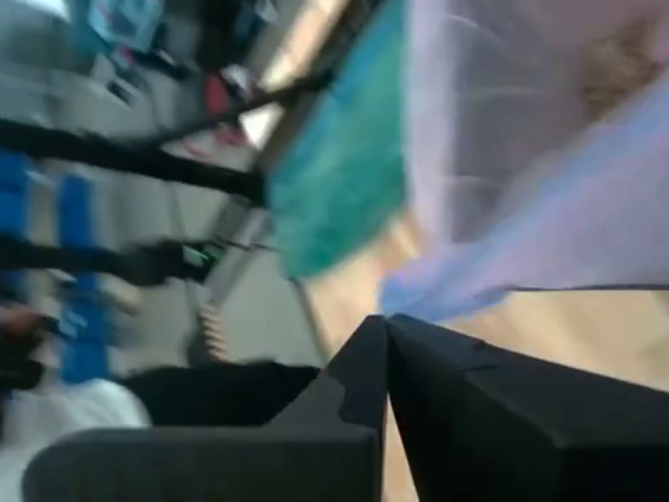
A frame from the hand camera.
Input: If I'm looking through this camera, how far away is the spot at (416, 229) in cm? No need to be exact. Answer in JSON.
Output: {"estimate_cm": 52}
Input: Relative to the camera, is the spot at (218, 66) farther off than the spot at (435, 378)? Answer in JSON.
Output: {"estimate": true}
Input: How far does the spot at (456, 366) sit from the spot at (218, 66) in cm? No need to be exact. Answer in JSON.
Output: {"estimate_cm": 284}
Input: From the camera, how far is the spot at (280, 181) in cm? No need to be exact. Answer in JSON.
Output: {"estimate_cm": 74}
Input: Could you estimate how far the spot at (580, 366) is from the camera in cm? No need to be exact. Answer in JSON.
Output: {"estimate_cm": 37}
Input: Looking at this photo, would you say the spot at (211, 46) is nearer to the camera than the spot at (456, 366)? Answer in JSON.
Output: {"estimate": false}
